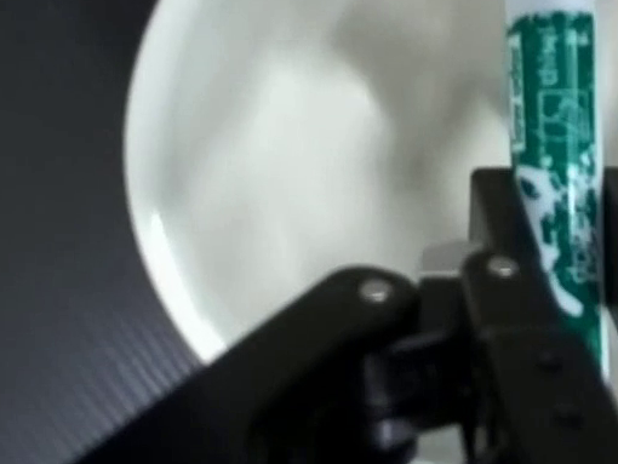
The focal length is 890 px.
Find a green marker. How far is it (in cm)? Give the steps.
Position in the image: (554, 90)
Edges: (510, 150), (601, 148)
Size in pixels = √((601 − 510)² + (150 − 148)²) = 91 px
Real size ≈ 1.6 cm
Distance from the camera = focal length × real size ÷ size in pixels = 890 × 1.6 ÷ 91 = 15.6 cm
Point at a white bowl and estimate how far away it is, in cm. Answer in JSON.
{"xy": [287, 150], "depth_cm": 17.4}
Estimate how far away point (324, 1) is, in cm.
16.8
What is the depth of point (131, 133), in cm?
13.2
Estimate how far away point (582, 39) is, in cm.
15.8
